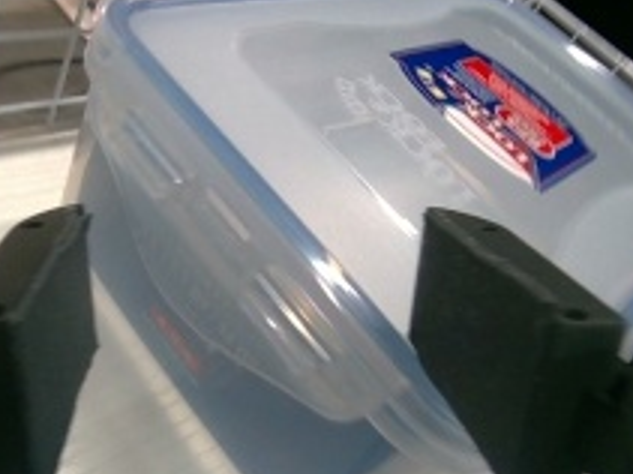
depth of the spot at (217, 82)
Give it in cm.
Roughly 14.1cm
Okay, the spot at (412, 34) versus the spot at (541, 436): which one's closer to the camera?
The spot at (541, 436)
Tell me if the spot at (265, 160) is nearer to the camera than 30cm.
Yes
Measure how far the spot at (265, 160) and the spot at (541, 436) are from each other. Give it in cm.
Roughly 7.3cm
